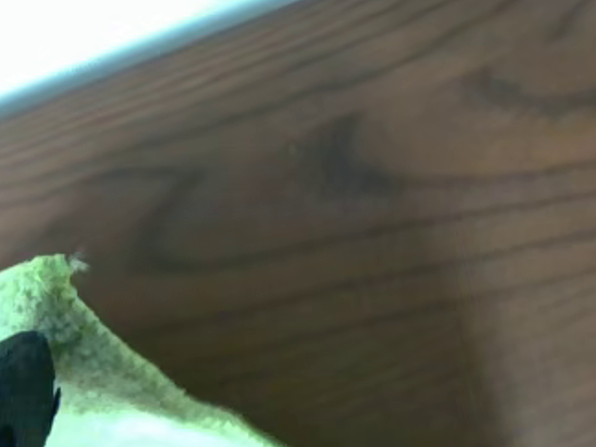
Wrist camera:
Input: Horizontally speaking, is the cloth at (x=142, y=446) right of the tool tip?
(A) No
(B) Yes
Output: A
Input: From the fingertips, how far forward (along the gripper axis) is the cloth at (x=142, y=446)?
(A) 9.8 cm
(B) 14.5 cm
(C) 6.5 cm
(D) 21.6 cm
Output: A
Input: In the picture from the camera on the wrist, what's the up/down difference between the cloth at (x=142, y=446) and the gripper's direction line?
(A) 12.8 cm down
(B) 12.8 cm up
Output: A
